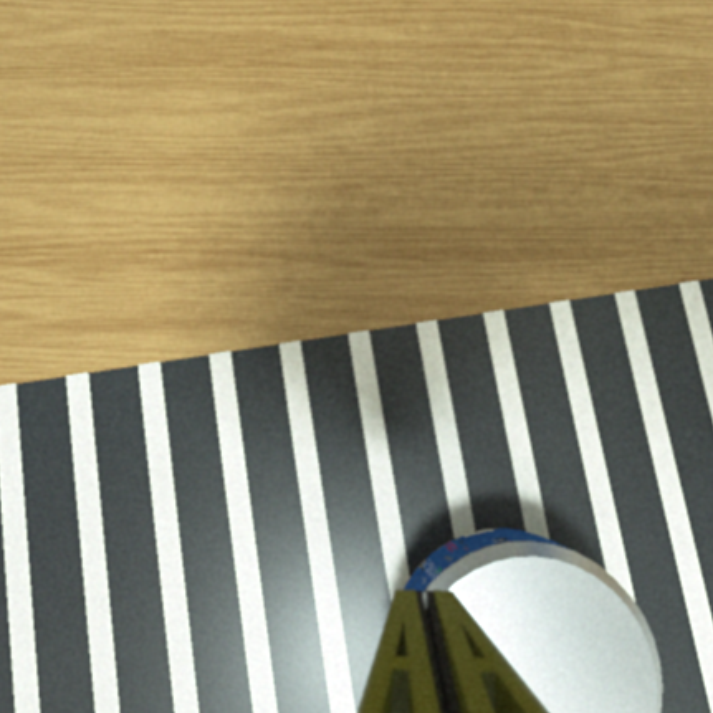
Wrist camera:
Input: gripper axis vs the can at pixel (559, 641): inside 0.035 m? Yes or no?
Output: no
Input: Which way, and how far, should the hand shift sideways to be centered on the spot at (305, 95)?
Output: left by 4.1 cm
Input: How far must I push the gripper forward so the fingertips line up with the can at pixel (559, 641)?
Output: 5.3 cm
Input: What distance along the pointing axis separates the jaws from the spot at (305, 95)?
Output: 12.3 cm
